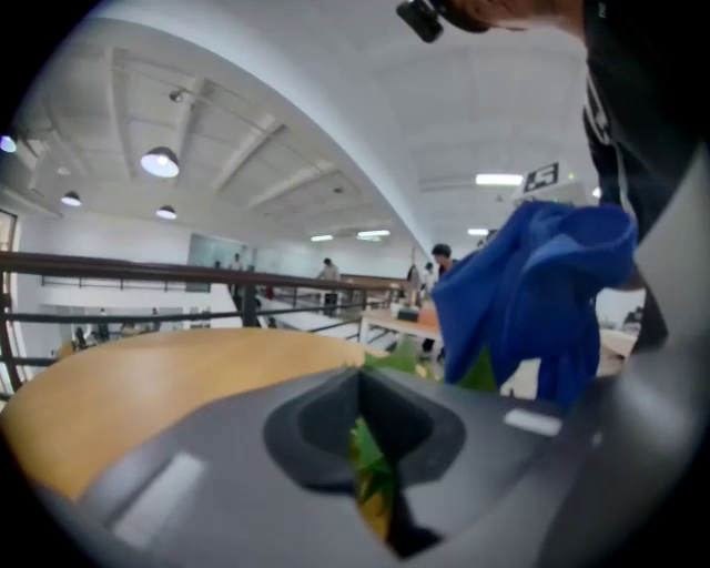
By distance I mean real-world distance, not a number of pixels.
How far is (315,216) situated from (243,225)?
2.873 metres

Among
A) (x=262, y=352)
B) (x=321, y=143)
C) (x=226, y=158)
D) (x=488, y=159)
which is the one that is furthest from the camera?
(x=226, y=158)

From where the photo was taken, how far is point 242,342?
0.537 meters

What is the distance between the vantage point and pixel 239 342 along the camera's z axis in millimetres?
529

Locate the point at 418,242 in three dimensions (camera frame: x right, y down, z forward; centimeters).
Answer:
(152.8, -105.5, 389.1)

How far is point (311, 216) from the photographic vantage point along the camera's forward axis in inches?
246.10

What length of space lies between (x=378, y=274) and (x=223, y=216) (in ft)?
20.856

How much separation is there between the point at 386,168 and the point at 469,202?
3.248 m

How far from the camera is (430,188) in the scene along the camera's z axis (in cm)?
350.6

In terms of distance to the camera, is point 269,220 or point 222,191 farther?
point 269,220

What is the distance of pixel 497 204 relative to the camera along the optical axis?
11.436 feet

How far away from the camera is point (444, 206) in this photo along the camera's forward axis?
4.298 meters

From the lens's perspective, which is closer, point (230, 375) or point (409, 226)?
point (230, 375)

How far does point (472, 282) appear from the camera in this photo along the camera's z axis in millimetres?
98

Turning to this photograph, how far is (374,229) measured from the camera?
6.353 meters

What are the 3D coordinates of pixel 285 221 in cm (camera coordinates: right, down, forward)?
(-307.2, -277.3, 664.1)

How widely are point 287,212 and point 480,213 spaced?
6.739m

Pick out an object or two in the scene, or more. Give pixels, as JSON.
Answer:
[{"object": "leaf", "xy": [373, 479]}]
